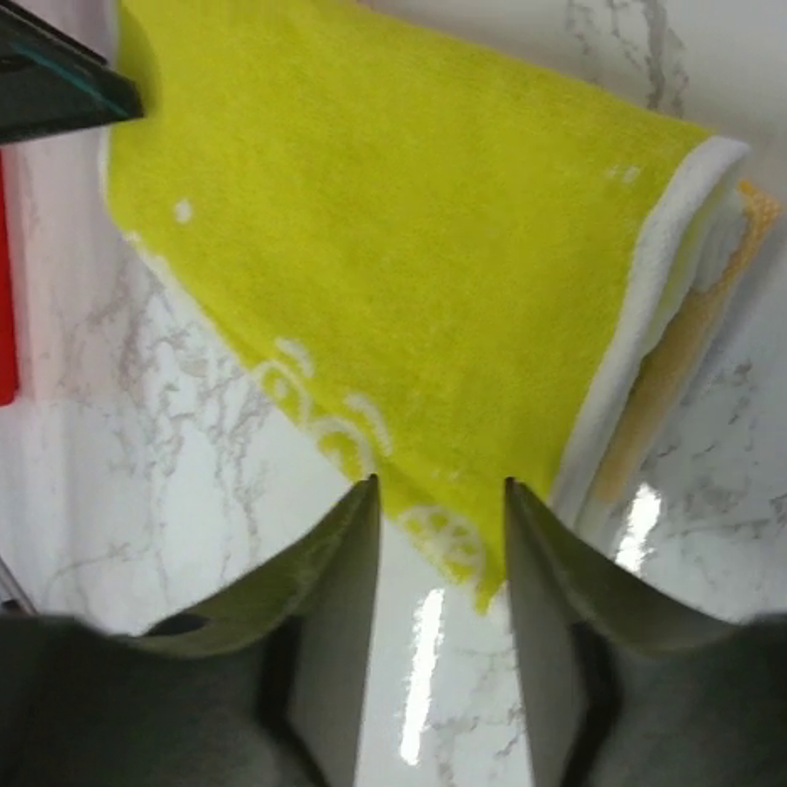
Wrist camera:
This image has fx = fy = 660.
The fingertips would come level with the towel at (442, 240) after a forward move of 2.3 inches.
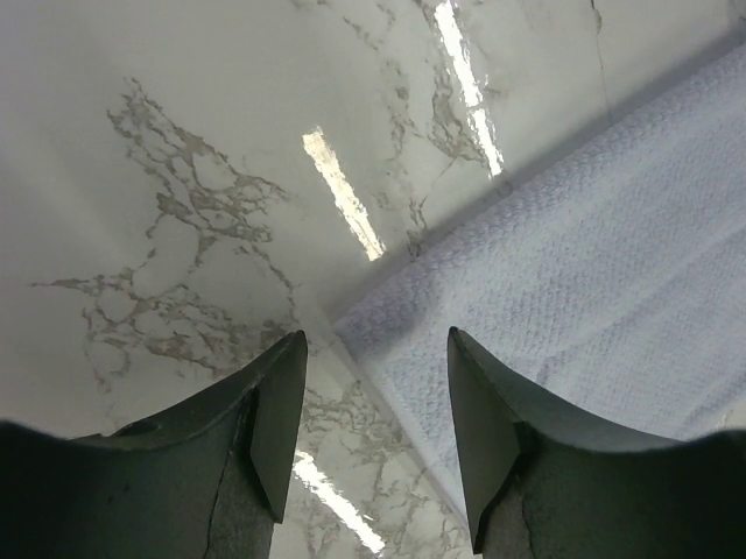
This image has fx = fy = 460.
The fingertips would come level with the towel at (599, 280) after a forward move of 1.9 inches.
